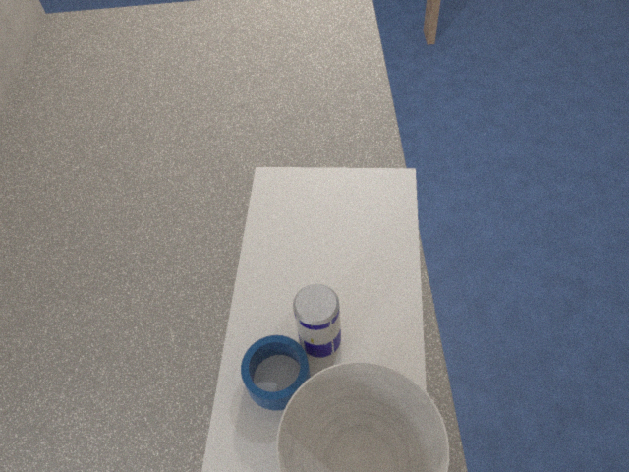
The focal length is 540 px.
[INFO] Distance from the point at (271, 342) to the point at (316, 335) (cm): 8 cm
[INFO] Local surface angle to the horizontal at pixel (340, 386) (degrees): 65°
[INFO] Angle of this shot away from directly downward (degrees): 36°
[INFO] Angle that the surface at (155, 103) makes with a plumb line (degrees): 90°
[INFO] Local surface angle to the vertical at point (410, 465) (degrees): 43°
